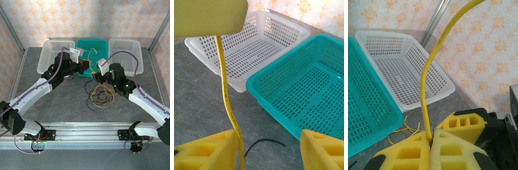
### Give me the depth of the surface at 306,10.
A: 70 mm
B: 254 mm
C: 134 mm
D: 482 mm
D: 482 mm

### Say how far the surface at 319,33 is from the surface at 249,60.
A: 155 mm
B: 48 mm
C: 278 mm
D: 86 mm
C: 278 mm

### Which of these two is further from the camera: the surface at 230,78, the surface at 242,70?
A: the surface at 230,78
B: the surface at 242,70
B: the surface at 242,70

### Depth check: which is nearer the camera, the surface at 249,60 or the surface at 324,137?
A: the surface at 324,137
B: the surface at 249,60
A: the surface at 324,137

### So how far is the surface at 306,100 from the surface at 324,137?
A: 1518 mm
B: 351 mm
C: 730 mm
B: 351 mm

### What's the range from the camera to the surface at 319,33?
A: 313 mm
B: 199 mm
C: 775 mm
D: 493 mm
D: 493 mm

